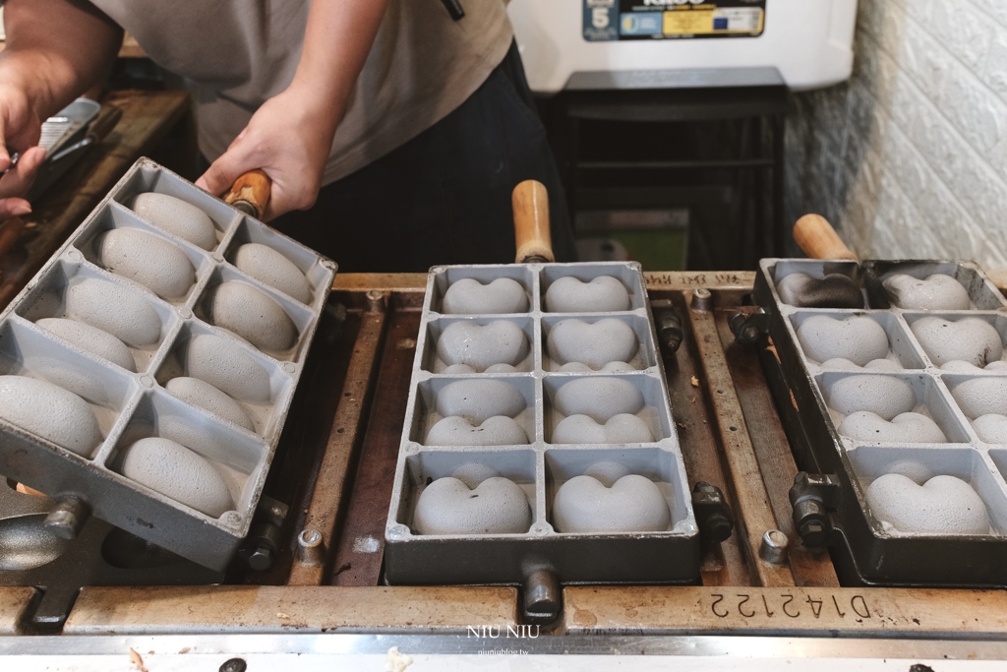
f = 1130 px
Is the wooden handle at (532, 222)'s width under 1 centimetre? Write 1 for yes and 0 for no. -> 0
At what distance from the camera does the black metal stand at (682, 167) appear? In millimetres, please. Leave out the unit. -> 1773
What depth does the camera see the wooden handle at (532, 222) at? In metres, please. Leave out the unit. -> 0.876
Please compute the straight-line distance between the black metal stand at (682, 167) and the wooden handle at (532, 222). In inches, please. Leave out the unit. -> 37.4
